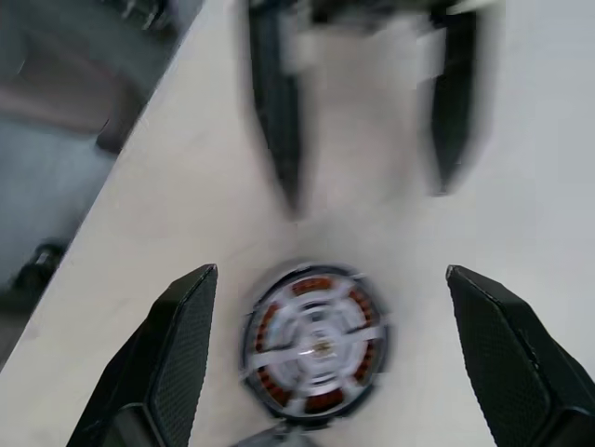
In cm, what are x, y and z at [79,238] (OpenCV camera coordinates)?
(-11.4, 0.9, 19.5)

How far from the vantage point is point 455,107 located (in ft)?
0.470

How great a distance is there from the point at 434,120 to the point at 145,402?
140 mm

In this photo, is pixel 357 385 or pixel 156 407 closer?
pixel 156 407

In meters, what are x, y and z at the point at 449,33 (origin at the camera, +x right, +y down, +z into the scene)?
(0.062, -0.074, 0.143)

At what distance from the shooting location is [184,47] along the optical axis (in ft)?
0.680

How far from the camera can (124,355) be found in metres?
0.068

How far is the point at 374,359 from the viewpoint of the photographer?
18.7 centimetres

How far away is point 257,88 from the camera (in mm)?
126

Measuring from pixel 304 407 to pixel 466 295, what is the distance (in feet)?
0.392

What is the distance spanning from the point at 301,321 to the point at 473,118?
0.120 m

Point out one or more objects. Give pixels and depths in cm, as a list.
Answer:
- housing [314,346]: 18.3 cm

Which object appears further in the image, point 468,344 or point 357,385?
point 357,385

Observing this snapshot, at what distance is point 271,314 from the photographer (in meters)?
0.184

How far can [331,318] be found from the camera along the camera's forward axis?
18.8 cm

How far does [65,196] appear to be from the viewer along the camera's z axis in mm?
959

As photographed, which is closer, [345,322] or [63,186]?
[345,322]

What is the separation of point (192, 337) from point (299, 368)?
113 millimetres
